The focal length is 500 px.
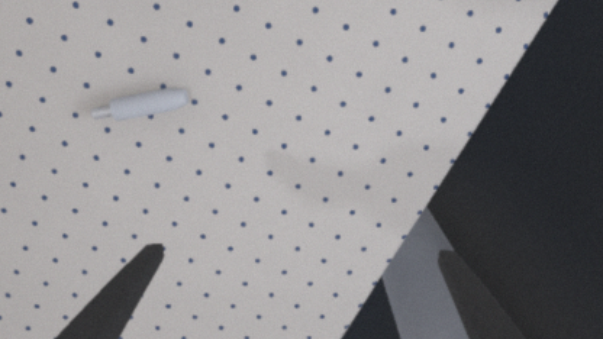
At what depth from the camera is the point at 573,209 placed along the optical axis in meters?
0.50

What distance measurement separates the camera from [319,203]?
0.859 ft

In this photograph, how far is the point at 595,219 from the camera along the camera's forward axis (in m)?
0.47

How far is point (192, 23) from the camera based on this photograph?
0.766 feet

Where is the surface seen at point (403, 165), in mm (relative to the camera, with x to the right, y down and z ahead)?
(53, -2, 256)

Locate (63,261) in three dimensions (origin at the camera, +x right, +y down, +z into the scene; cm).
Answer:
(-12.8, 5.0, 27.2)

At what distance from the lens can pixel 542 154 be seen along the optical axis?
591mm

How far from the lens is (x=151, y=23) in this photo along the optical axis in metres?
0.23

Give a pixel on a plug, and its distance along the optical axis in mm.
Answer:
(142,105), 234 mm

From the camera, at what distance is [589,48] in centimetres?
60.2

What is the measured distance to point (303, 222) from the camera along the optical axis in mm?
265
